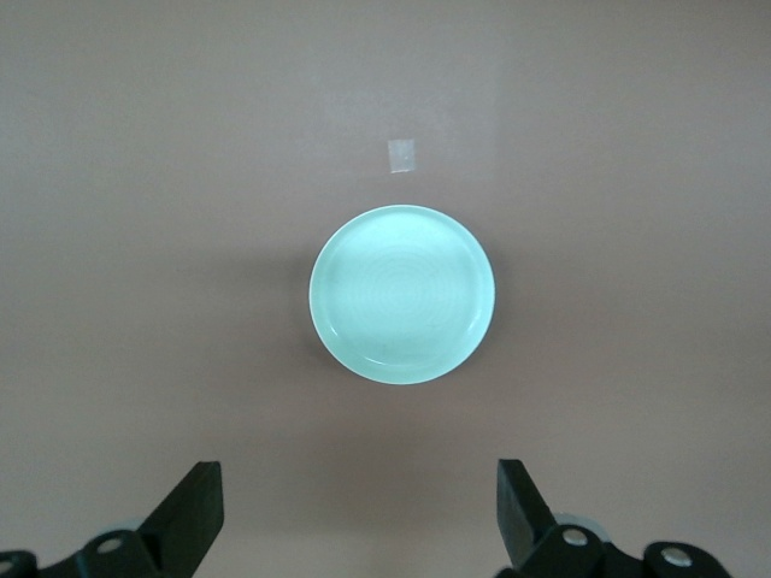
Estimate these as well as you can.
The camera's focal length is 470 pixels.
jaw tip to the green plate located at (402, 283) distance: 32.0 centimeters
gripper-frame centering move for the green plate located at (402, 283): 2.4 centimeters to the right / 4.6 centimeters up
